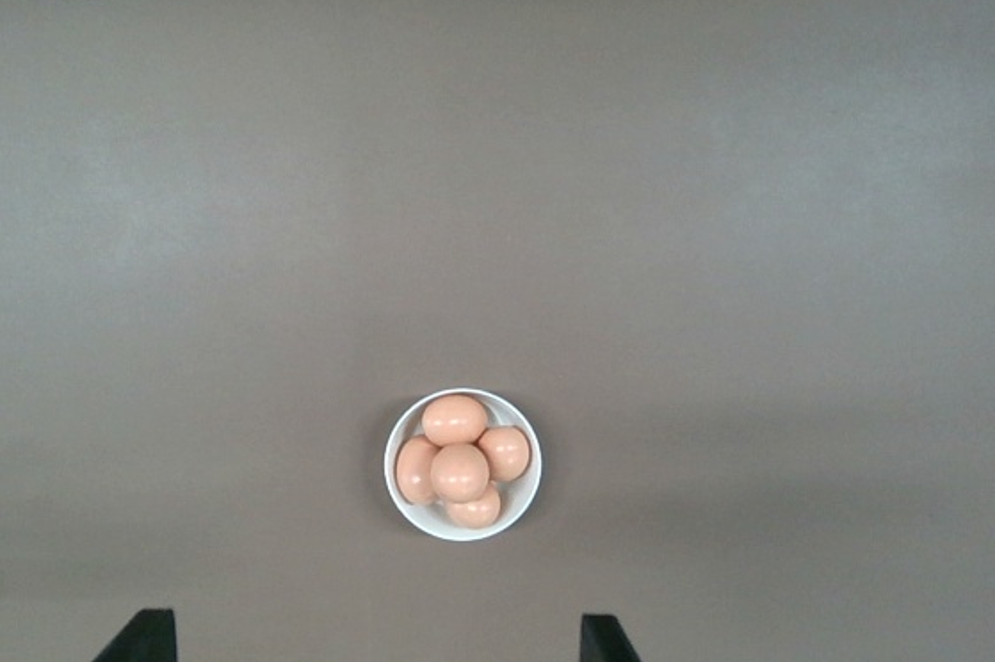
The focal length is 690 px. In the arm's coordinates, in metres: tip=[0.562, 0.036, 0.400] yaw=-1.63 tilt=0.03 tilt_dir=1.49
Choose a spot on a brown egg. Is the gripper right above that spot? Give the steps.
Brown egg: at (454, 419)
Where the gripper would land: (425, 401)
Gap right in the image ≈ 0.022 m
Gap up in the image ≈ -0.012 m
Image right, in the arm's axes = (cos(yaw), sin(yaw)) = (cos(-1.63), sin(-1.63)) = (-0.059, -0.998)
Image up, in the arm's axes = (-sin(yaw), cos(yaw)) = (0.998, -0.059)
Move = gap right * image right + gap up * image up = 0.022 * (-0.059, -0.998) + (-0.012) * (0.998, -0.059) = (-0.013, -0.021) m
New position = tip + move = (0.562, 0.036) + (-0.013, -0.021) = (0.549, 0.015) m
Distance to move = sqrt((-0.013)^2 + (-0.021)^2) = 0.025 m
Lined up (within 0.02 m)? 0.025 >= 0.02, so no
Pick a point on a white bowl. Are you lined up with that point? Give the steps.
White bowl: at (518, 492)
Where the gripper would land: (425, 401)
Gap right in the image ≈ 0.071 m
Gap up in the image ≈ -0.071 m
Image right, in the arm's axes = (cos(yaw), sin(yaw)) = (cos(-1.63), sin(-1.63)) = (-0.059, -0.998)
Image up, in the arm's axes = (-sin(yaw), cos(yaw)) = (0.998, -0.059)
Move = gap right * image right + gap up * image up = 0.071 * (-0.059, -0.998) + (-0.071) * (0.998, -0.059) = (-0.075, -0.067) m
New position = tip + move = (0.562, 0.036) + (-0.075, -0.067) = (0.487, -0.031) m
Distance to move = sqrt((-0.075)^2 + (-0.067)^2) = 0.101 m
Lined up (within 0.02 m)? 0.101 >= 0.02, so no
